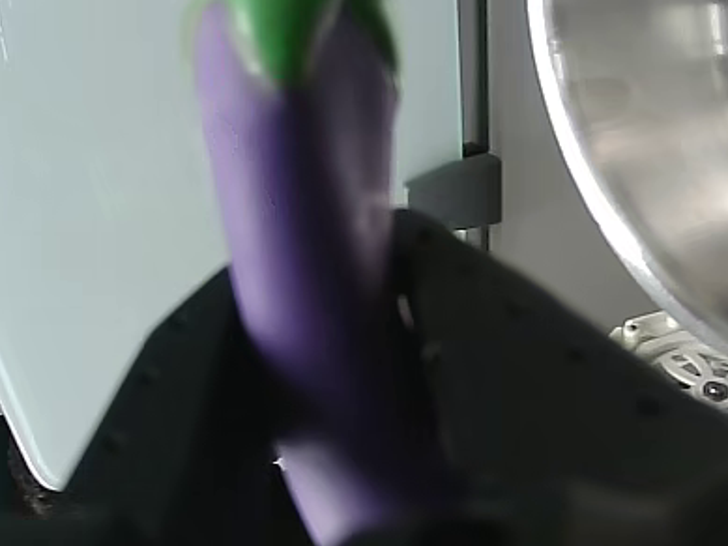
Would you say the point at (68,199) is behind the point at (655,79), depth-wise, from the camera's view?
yes

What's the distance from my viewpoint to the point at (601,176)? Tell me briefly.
Maybe 30.4 cm.

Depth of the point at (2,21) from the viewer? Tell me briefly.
The depth is 40.7 cm.

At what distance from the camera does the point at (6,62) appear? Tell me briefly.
Close to 42.0 cm.

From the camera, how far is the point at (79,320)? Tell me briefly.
Depth: 52.2 cm.

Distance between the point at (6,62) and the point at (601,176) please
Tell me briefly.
Approximately 33.7 cm.

